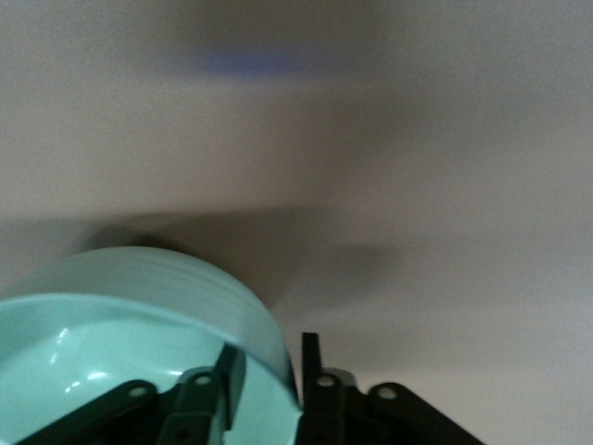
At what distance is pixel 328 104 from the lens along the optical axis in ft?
0.413

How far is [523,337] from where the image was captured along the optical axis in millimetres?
196

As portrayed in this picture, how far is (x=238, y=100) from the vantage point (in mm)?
126

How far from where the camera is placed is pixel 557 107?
125mm

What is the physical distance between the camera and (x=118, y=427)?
0.098 meters

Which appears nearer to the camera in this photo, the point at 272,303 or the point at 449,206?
the point at 449,206

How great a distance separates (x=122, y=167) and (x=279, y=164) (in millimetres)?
62

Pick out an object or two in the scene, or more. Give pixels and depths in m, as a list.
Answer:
- green bowl (139, 297): 0.105 m

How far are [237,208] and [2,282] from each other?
12.9 cm

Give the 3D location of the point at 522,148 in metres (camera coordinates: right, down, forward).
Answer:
(0.084, -0.028, 0.134)

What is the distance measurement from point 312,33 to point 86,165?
9.9cm

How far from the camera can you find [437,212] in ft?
0.495

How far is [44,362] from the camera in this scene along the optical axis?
0.158 meters

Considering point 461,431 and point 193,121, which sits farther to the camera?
point 193,121

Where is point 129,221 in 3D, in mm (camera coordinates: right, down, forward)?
(-74, -1, 155)

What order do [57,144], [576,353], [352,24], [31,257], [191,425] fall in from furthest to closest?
1. [576,353]
2. [31,257]
3. [57,144]
4. [352,24]
5. [191,425]

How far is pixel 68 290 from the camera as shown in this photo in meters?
0.104

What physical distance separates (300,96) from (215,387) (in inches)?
3.98
